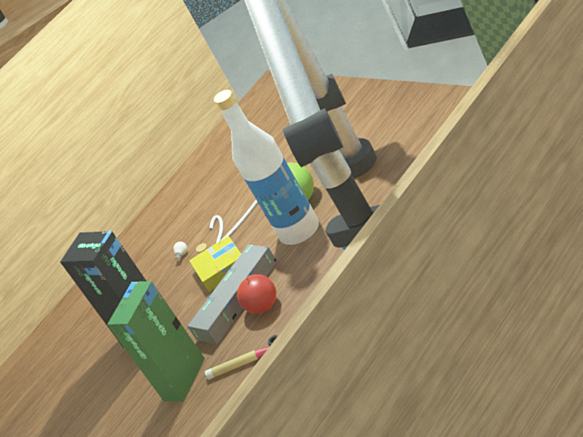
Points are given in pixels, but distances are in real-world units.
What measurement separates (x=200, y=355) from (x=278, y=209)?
0.280 meters

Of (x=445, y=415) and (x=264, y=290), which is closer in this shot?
(x=445, y=415)

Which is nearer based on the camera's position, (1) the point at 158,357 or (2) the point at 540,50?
(2) the point at 540,50

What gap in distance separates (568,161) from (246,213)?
2.081ft

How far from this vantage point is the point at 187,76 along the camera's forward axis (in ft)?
8.960

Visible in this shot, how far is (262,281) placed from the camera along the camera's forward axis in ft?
6.763

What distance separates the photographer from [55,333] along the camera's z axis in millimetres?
2295

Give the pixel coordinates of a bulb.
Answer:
(179, 250)

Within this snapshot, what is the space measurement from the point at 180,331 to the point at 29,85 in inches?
27.29

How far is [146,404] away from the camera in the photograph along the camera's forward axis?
2042 millimetres

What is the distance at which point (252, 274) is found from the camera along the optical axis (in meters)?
2.128

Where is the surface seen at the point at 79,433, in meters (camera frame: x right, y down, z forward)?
(-0.343, 0.347, 2.059)

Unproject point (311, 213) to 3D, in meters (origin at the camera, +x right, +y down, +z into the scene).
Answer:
(0.034, -0.008, 2.182)

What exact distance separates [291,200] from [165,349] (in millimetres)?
345

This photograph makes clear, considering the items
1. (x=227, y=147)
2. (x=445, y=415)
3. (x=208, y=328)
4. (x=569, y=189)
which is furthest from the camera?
(x=227, y=147)

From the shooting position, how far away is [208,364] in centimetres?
205.1

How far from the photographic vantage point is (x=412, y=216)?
5.462 feet

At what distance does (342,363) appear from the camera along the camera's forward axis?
1602 millimetres

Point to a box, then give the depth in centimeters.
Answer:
[157,341], 196.2 centimeters
